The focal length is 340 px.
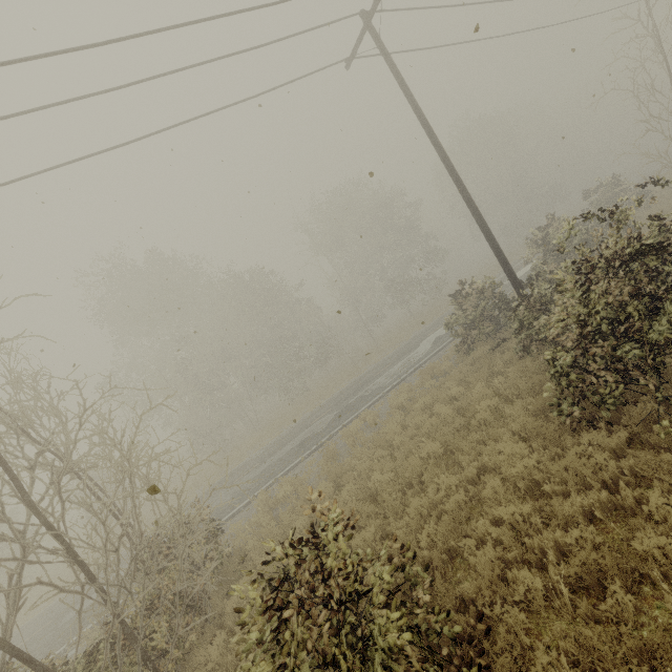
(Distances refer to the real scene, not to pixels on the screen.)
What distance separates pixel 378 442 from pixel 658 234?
28.8 ft

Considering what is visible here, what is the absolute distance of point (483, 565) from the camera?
528 centimetres

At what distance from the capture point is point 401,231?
106ft

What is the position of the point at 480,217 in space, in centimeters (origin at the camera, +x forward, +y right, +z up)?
(1087, 467, 382)

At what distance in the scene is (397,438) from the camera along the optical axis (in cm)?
1082

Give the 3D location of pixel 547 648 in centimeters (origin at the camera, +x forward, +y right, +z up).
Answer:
(415, 261, -386)

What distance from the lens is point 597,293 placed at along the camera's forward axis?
570 centimetres

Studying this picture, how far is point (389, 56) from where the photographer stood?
10523 mm

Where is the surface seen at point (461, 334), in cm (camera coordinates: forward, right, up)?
(1459, 545, 7)

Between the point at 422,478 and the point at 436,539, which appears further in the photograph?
the point at 422,478

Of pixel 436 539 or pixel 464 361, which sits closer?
pixel 436 539

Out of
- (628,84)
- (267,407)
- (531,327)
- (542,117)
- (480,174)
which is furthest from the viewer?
(628,84)

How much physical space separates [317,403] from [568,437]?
61.9ft

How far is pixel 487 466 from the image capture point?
7.48 metres

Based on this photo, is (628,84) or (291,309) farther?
(628,84)

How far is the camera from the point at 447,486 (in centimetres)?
745

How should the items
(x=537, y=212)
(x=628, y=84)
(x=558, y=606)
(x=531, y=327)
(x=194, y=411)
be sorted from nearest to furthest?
(x=558, y=606)
(x=531, y=327)
(x=194, y=411)
(x=537, y=212)
(x=628, y=84)

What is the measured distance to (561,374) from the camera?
6.51 meters

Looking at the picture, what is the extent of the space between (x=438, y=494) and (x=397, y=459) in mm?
2861

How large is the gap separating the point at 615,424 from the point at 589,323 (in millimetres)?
2351
